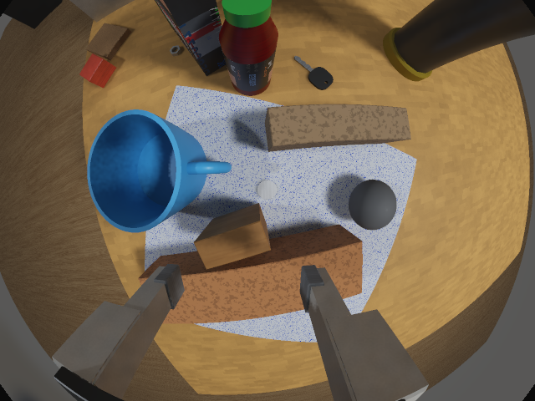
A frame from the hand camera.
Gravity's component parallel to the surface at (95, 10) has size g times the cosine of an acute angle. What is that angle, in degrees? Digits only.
0
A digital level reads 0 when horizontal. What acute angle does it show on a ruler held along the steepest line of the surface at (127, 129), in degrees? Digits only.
89
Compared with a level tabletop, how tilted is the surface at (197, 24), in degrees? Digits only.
90
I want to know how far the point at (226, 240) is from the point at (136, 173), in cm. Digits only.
15.2
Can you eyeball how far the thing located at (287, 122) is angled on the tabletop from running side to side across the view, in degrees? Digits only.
7
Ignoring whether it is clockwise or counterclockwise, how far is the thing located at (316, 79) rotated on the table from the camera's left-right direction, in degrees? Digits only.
42
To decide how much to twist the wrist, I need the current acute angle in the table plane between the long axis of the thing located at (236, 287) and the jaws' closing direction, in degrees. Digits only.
10
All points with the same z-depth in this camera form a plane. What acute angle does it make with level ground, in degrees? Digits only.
10
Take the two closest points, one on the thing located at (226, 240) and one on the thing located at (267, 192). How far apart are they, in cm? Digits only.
0.6
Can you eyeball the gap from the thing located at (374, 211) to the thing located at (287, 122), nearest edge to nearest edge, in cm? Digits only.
4.1
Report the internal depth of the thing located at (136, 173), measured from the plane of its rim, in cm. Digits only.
8.3
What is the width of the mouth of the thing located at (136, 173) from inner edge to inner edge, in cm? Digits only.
9.1
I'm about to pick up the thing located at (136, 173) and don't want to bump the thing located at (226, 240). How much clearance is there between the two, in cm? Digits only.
2.8
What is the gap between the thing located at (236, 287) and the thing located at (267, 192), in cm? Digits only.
4.7
